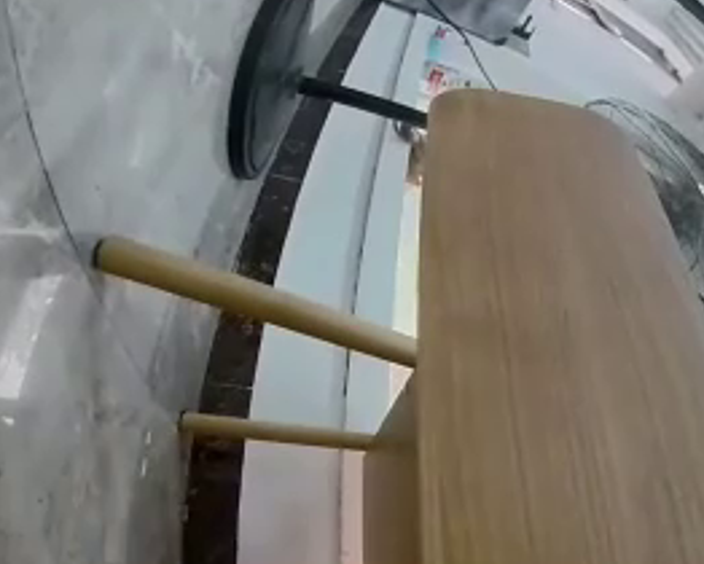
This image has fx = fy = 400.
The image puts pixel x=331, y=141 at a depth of 56.4 in.
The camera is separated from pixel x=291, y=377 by 35.8 in.
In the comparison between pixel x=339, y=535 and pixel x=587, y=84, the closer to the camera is pixel x=339, y=535.
